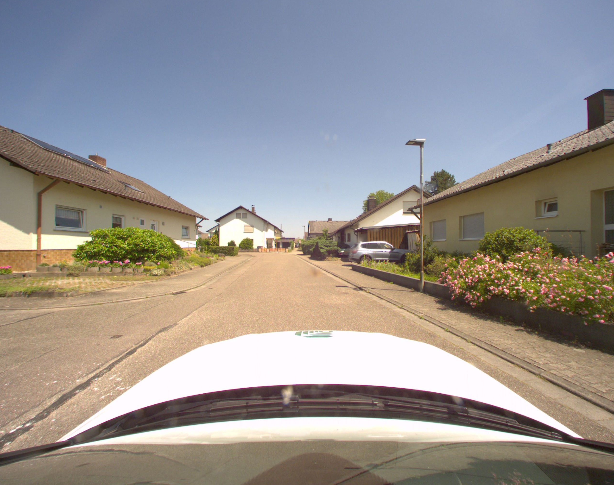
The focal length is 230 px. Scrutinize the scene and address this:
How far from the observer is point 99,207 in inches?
507

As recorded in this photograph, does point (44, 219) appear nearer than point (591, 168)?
No

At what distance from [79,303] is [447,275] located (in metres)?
10.1

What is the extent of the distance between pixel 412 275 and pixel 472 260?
3249mm

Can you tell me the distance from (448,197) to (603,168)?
572 cm

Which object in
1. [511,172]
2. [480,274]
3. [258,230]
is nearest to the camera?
[480,274]

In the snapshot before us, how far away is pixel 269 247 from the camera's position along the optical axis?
54240 mm

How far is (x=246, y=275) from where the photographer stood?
1195cm

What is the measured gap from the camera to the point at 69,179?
10662mm

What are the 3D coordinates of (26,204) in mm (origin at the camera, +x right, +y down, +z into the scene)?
(-11564, -1526, 9826)

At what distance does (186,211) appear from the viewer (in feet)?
71.3

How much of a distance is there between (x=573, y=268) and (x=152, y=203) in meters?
20.2

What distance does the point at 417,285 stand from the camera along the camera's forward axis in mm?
7656

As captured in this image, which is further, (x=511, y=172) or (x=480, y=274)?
(x=511, y=172)

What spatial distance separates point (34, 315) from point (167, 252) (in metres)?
7.37

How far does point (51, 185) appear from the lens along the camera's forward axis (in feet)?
34.4

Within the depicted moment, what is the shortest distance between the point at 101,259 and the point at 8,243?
3283 mm

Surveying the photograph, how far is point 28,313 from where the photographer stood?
556 centimetres

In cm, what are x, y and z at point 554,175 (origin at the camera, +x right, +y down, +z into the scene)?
(797, -211, 736)

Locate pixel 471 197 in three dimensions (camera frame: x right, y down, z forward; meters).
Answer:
(7.88, -2.12, 11.00)

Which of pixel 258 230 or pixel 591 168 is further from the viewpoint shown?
pixel 258 230

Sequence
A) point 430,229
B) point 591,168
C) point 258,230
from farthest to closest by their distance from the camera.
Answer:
point 258,230, point 430,229, point 591,168

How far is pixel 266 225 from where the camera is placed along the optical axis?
52372 mm
